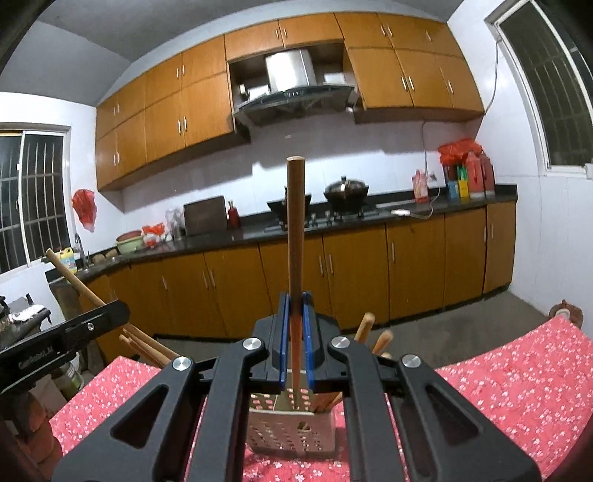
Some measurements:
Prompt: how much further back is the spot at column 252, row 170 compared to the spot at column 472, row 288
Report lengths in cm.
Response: Just about 57 centimetres.

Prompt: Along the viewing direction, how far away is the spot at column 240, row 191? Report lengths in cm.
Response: 190 centimetres or so.

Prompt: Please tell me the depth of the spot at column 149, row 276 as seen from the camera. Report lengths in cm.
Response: I'd say 151 centimetres.

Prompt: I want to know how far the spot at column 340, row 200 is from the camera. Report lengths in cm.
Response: 151 centimetres from the camera.

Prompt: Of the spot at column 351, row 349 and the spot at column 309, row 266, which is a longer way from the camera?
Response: It's the spot at column 309, row 266.

